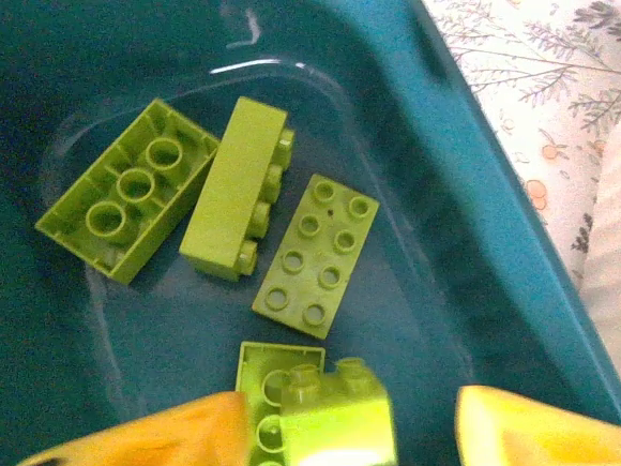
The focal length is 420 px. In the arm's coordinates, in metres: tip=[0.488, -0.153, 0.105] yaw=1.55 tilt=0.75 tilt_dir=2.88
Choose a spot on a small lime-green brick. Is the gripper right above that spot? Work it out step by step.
Small lime-green brick: pixel (337, 429)
Spot straight below the gripper: (341, 405)
Gap right in the image: about -0.001 m
Gap up in the image: about -0.006 m
Image right, in the arm's axes = (cos(yaw), sin(yaw)) = (cos(1.55), sin(1.55)) = (0.021, 1.000)
Image up, in the arm's axes = (-sin(yaw), cos(yaw)) = (-1.000, 0.021)
Move = gap right * image right + gap up * image up = -0.001 * (0.021, 1.000) + (-0.006) * (-1.000, 0.021) = (0.006, -0.001) m
Goal = tip + move = (0.488, -0.153) + (0.006, -0.001) = (0.494, -0.154) m
Distance to move = sqrt(0.006^2 + (-0.001)^2) = 0.006 m
Lined up (within 0.02 m)? 0.006 < 0.02, so yes
